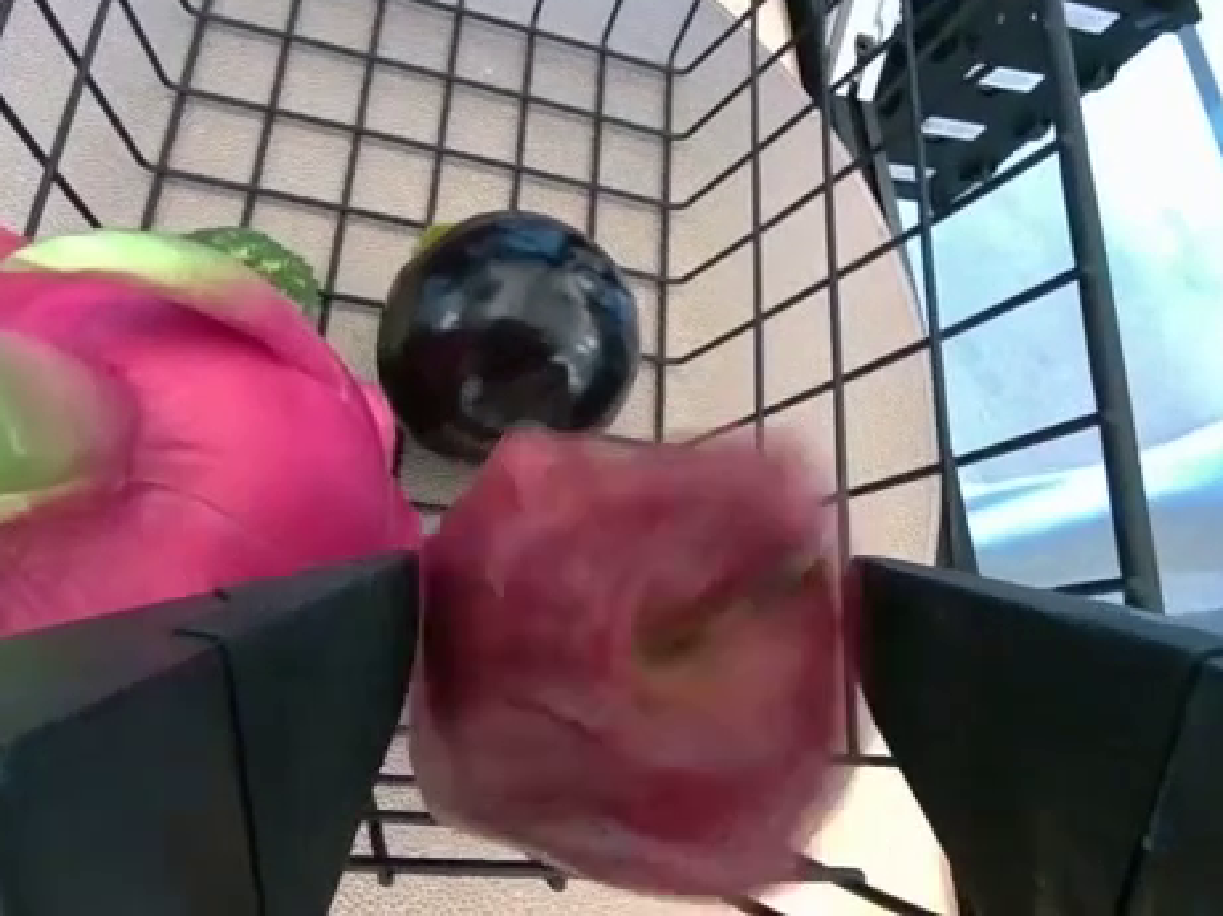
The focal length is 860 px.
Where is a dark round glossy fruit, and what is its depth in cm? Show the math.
Pixel: (508, 343)
Edges: (378, 363), (633, 298)
Apparent size = √((633 - 378)² + (363 - 298)²) = 263 px
Physical size ≈ 6.4 cm
Distance = focal length · physical size / apparent size = 860 · 6.4 / 263 = 20.9 cm
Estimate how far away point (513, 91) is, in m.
0.294
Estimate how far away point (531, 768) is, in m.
0.100
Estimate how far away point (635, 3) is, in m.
0.326
